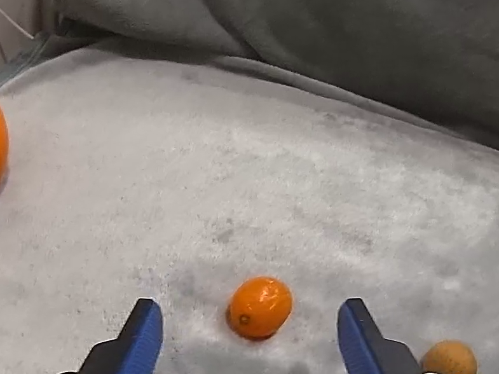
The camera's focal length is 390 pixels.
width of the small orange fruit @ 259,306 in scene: 2cm
